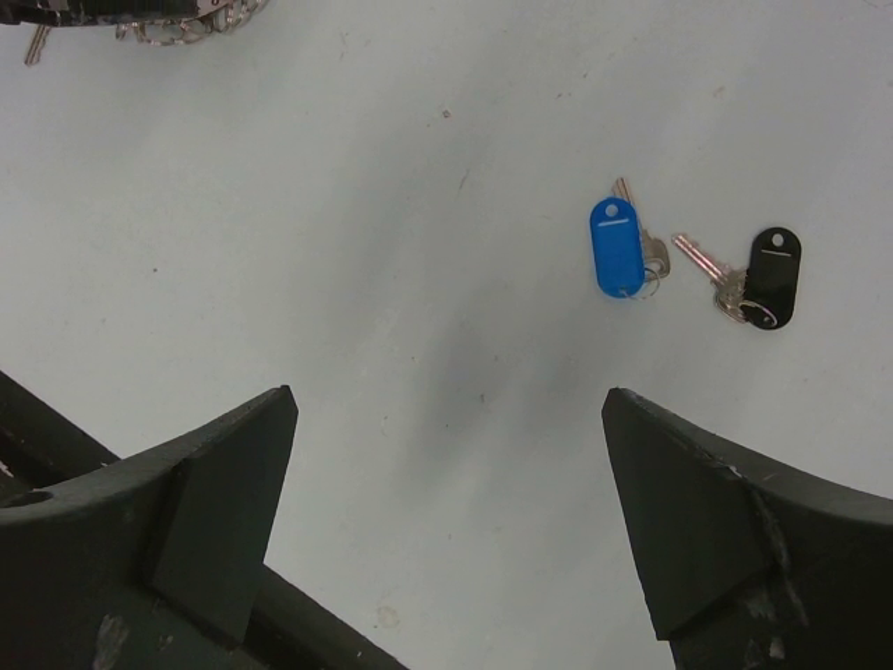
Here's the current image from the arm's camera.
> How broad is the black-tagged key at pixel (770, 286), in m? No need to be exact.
About 0.02 m
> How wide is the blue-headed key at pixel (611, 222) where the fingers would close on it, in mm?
About 23 mm
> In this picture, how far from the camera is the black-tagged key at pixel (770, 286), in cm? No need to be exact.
About 25 cm
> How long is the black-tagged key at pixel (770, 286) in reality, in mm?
About 48 mm
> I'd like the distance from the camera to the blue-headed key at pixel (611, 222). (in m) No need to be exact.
About 0.26 m
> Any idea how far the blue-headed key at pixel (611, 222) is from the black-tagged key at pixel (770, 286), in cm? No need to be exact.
About 8 cm
